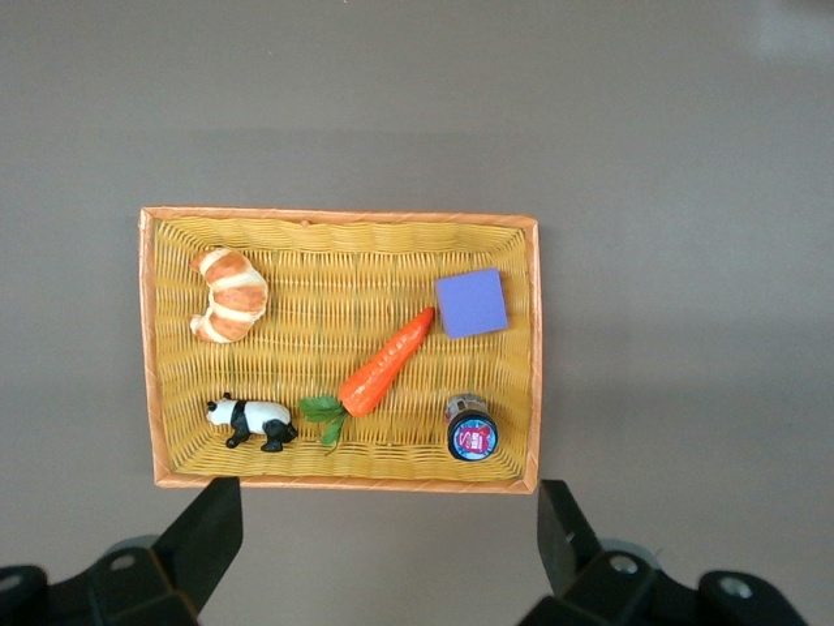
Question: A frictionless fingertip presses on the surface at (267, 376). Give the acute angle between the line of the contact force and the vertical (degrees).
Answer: 1

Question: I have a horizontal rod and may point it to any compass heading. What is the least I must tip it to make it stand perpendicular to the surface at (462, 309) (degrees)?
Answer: 90

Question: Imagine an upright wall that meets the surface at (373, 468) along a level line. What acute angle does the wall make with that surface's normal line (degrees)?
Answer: 74

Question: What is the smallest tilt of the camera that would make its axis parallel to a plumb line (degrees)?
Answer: 4

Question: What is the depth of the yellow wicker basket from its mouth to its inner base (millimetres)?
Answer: 64

